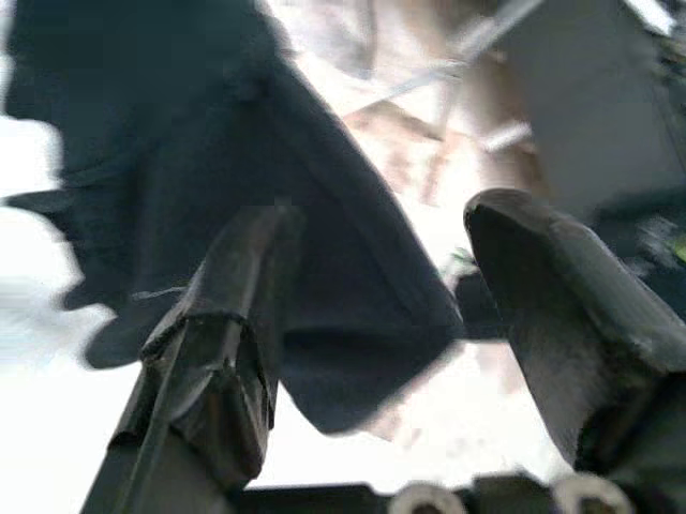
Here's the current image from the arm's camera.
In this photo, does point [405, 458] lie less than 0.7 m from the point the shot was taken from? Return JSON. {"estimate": false}
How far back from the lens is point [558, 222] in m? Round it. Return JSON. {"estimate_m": 0.07}
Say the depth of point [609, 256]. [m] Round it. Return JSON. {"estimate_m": 0.07}
